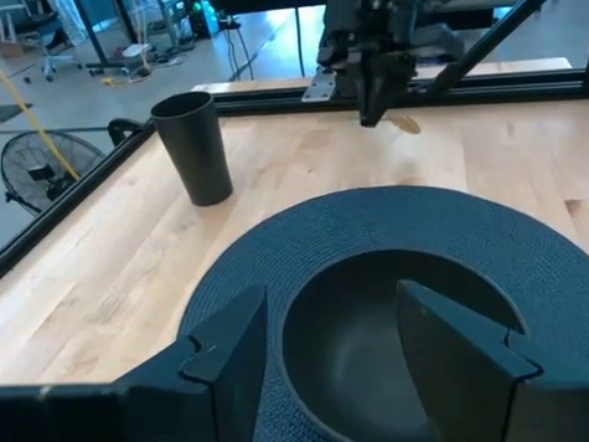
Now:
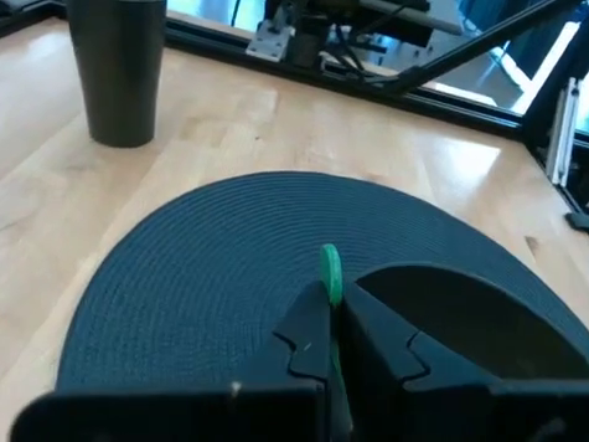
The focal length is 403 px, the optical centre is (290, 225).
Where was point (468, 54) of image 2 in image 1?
[501, 33]
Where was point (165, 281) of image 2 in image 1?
[235, 291]
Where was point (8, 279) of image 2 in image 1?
[148, 303]
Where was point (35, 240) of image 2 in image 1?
[161, 278]
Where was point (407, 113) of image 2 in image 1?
[455, 107]
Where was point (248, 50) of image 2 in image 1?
[303, 98]
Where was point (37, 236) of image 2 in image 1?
[162, 275]
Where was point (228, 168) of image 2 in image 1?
[284, 202]
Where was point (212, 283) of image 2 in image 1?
[266, 288]
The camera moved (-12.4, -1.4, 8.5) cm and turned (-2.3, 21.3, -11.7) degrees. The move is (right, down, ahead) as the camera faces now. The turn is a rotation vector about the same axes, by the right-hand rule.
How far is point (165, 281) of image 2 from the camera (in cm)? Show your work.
Match in image 1: (235, 291)
Lens distortion: small
Without the rotation = (235, 291) rotated by (2.3, -21.3, 11.7) degrees = (55, 251)
Parallax in x = 55 - 165 = -110 px
Pixels from centre = 55 - 290 = -235 px
Depth = (focal length * move right - pixels from centre * move ahead) / parallax = (403 * (-12.4) - (-235) * 8.5) / (-110) = (-4997.2 - (-1997.5)) / (-110) = -2999.7 / (-110) = 27.3 cm
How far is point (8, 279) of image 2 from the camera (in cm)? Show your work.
Match in image 1: (148, 303)
Lens distortion: small
Without the rotation = (148, 303) rotated by (2.3, -21.3, 11.7) degrees = (-70, 248)
Parallax in x = -70 - 8 = -78 px
Pixels from centre = -70 - 290 = -360 px
Depth = (focal length * move right - pixels from centre * move ahead) / parallax = (403 * (-12.4) - (-360) * 8.5) / (-78) = (-4997.2 - (-3060)) / (-78) = -1937.2 / (-78) = 24.8 cm
